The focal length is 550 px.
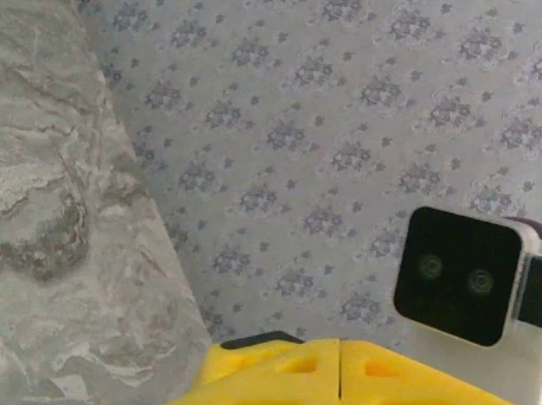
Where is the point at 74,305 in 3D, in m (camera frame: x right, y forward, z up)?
(-0.160, 0.476, -0.084)

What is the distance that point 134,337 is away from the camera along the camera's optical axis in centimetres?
52.9

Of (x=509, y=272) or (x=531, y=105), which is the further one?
(x=531, y=105)

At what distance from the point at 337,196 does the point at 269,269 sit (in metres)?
0.127

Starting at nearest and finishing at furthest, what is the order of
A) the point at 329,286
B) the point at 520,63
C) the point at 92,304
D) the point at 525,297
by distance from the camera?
the point at 525,297 → the point at 92,304 → the point at 520,63 → the point at 329,286

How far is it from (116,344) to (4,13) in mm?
334

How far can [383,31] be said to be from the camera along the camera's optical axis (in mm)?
643

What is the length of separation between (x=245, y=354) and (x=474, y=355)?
7.4cm

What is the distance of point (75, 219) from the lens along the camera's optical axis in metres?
0.521

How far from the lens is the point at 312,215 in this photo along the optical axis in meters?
0.684

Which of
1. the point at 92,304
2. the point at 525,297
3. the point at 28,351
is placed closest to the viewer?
the point at 525,297

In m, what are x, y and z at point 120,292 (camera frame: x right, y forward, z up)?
(-0.140, 0.538, -0.084)

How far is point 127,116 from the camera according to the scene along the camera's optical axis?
2.444 ft

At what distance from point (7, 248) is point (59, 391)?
11.3 centimetres

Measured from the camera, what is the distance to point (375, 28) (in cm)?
64.5

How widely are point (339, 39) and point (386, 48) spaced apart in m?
0.060

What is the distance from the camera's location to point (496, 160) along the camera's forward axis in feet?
2.025

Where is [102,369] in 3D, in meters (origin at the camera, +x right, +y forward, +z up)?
(-0.137, 0.475, -0.137)

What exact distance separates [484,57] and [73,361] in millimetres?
524

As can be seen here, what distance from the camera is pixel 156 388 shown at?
20.84 inches

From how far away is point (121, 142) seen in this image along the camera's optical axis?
650 mm

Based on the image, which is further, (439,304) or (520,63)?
(520,63)
